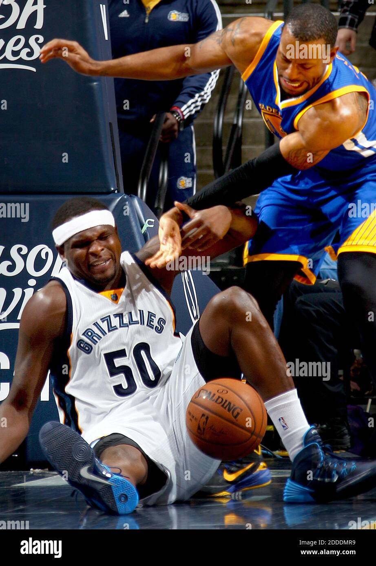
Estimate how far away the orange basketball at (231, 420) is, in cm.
223.2
